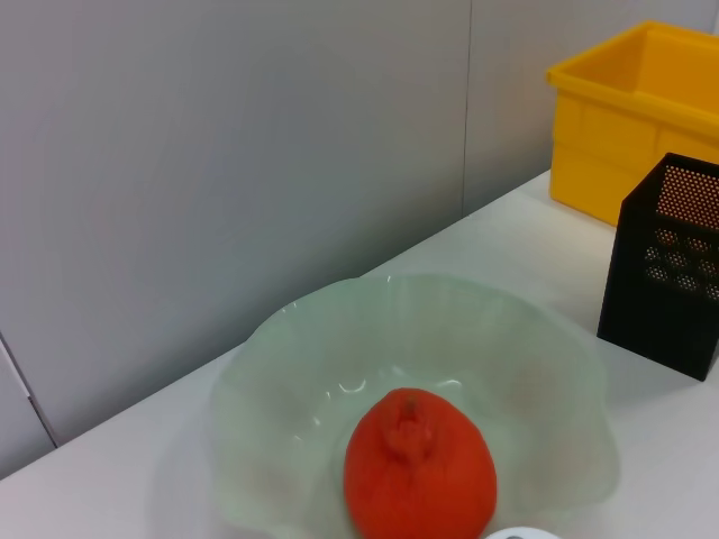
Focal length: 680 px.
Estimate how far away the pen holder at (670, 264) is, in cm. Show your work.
True span ≈ 13.0 cm
Opposite edges: (653, 360), (690, 158)
Span in pixels = √((690 − 653)² + (360 − 158)²) = 205 px
Depth = focal length × true span ÷ span in pixels = 680 × 13.0 ÷ 205 = 43.1 cm
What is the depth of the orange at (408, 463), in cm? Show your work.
True span ≈ 7.7 cm
Opposite edges: (345, 463), (492, 463)
Span in pixels = 492 − 345 = 147 px
Depth = focal length × true span ÷ span in pixels = 680 × 7.7 ÷ 147 = 35.6 cm
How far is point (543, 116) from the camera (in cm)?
65.6
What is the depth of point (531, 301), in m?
0.50
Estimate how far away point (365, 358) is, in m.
0.44
